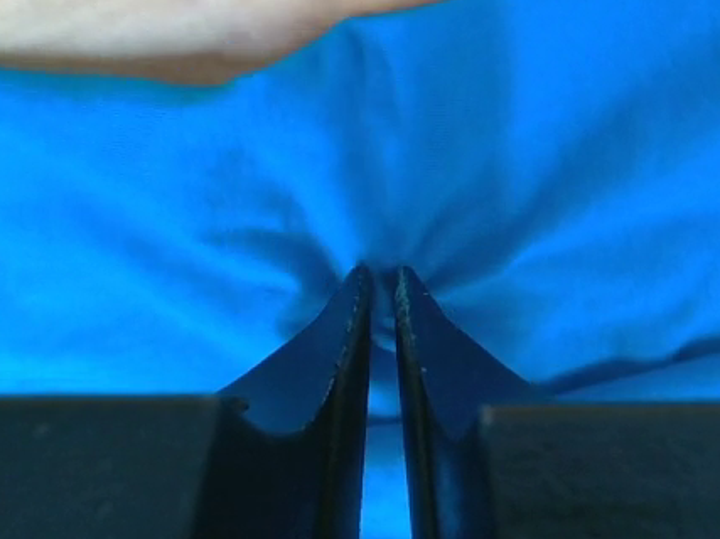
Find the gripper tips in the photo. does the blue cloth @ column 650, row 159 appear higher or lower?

higher

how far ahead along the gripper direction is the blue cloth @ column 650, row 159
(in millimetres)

9 mm

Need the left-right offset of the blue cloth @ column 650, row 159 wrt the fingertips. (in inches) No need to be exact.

2 in right

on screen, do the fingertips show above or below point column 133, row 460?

above

